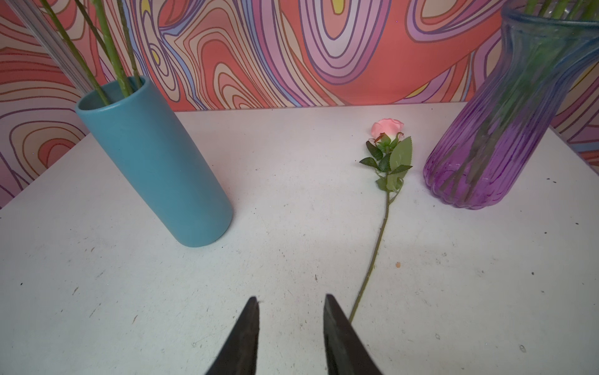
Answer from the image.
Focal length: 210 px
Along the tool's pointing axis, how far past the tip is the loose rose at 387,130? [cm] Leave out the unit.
32.8
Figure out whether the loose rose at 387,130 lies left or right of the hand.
right
